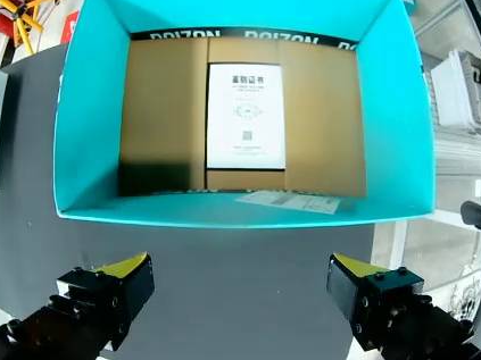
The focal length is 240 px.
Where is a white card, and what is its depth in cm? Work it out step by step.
Location: (245, 116)
Edge pixels: (207, 116), (283, 116)
Apparent span = 283 - 207 = 76 px
Real span ~ 11.3 cm
Depth = focal length * real span / apparent span = 240 * 11.3 / 76 = 35.7 cm
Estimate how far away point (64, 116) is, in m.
0.200
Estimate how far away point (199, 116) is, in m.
0.346
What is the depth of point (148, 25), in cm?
29.8
